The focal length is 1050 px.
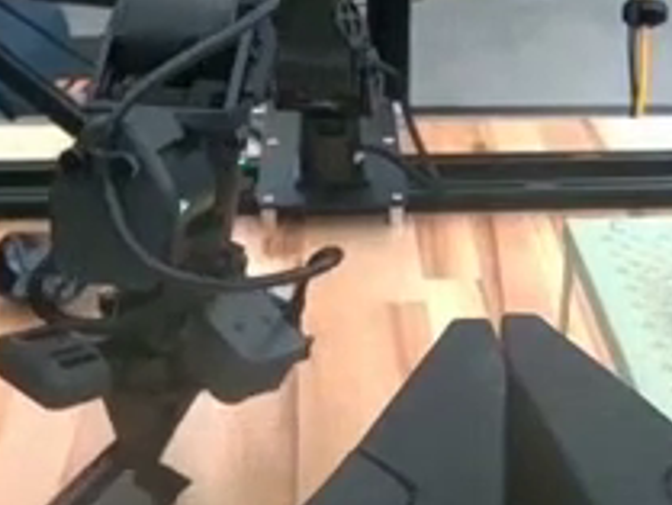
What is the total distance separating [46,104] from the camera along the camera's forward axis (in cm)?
81.1

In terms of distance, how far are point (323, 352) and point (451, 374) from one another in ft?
2.054

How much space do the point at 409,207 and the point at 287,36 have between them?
0.599ft

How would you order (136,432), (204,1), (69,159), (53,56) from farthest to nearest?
(53,56) → (136,432) → (204,1) → (69,159)

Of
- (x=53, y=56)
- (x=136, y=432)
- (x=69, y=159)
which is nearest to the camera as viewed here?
(x=69, y=159)

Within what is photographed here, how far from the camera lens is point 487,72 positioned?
9.801 feet

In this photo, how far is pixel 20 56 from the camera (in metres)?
0.810

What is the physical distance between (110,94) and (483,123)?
1.886 feet

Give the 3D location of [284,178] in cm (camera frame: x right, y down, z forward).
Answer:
(-4.1, -6.2, 87.0)

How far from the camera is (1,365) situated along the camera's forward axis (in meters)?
0.511

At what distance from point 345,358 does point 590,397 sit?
62.3 centimetres

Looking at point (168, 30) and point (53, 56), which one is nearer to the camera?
point (168, 30)

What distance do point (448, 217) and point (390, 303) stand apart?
0.436ft

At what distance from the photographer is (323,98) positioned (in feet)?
2.689

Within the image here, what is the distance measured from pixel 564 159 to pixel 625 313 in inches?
17.55

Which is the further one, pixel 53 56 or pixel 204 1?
pixel 53 56

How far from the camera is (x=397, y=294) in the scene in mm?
767

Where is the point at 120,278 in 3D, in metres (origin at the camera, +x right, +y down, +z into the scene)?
(-0.095, 0.011, 0.473)

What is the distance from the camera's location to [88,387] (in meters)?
0.511

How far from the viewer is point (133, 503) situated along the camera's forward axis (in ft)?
1.919

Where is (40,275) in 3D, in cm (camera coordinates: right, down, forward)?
(-20.6, 1.5, 74.8)

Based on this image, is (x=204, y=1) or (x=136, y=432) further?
(x=136, y=432)

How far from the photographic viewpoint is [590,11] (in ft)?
11.192
